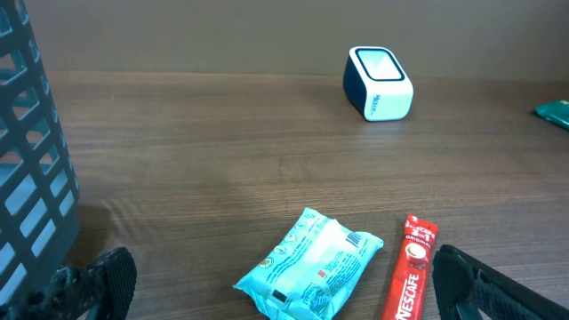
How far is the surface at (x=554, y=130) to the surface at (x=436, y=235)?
429 mm
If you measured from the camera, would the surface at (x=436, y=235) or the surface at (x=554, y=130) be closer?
The surface at (x=436, y=235)
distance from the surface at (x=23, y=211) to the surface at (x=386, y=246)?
293 mm
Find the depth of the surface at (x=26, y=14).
174 mm
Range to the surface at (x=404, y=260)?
268 mm
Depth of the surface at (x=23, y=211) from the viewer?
178 mm
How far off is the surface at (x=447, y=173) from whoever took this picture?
396 mm
